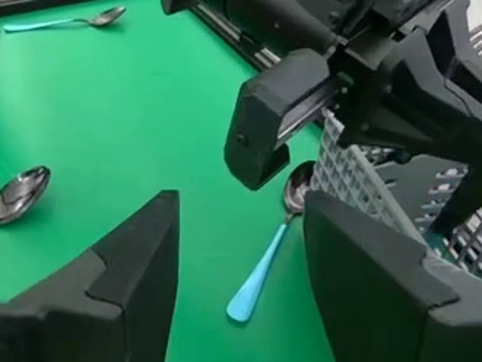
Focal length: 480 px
Operator: How far ahead along the tool axis is the dark shiny metal spoon at (243, 304) from the TCP, in cm?
Robot: 18.5
Operator: For the dark shiny metal spoon at (243, 304), give the up-or-down offset from the gripper's boresight in the wrist image. [cm] Count down as positive.
Robot: 19.1
